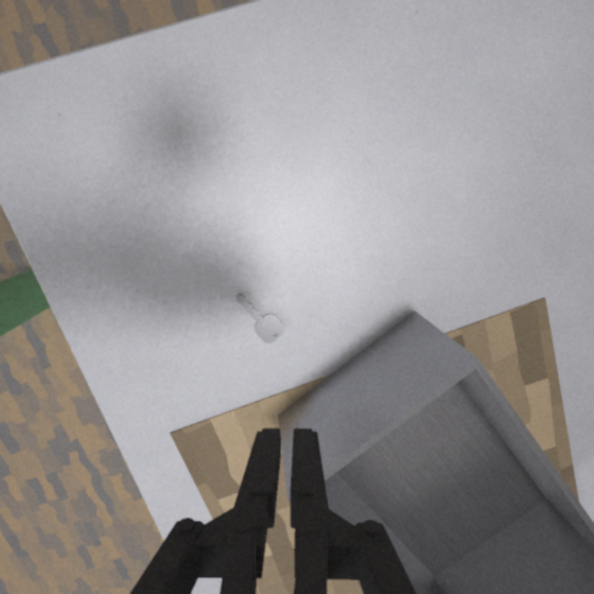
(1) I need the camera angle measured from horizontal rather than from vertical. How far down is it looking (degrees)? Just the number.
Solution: 74
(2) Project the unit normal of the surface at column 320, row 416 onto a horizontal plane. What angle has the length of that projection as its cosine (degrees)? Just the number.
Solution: 0
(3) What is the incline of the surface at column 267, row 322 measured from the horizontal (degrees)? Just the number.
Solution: 1
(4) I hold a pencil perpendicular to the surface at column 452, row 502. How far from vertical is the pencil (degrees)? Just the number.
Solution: 0
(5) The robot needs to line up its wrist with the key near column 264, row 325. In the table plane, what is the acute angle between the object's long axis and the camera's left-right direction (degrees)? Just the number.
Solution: 50
